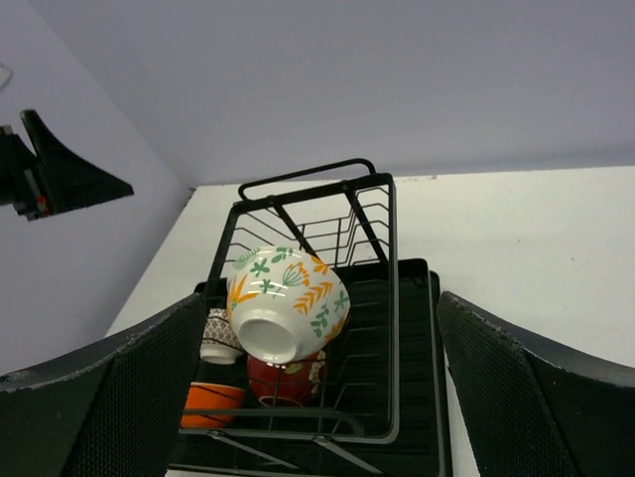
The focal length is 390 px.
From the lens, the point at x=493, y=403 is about 10 cm away.
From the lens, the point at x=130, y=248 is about 97 cm away.
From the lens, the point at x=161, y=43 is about 75 cm away.
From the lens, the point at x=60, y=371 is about 8 cm away.
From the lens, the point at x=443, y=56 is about 61 cm away.
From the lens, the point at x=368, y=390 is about 55 cm away.
